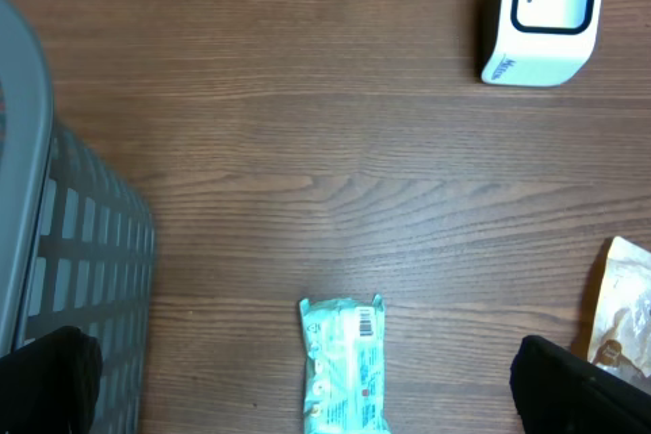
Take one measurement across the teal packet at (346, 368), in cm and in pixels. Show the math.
Real size: about 6.8 cm
Edges: (306, 371), (383, 367)
Size in the image = sqrt((383 - 306)^2 + (371 - 367)^2) = 77 px
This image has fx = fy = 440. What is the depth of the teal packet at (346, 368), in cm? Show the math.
Distance from the camera = focal length * real size / size in the image = 440 * 6.8 / 77 = 38.9 cm
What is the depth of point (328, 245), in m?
0.427
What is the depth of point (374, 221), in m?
0.431
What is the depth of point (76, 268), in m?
0.229
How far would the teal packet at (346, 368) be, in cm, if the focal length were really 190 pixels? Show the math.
Distance from the camera = focal length * real size / size in the image = 190 * 6.8 / 77 = 16.8 cm
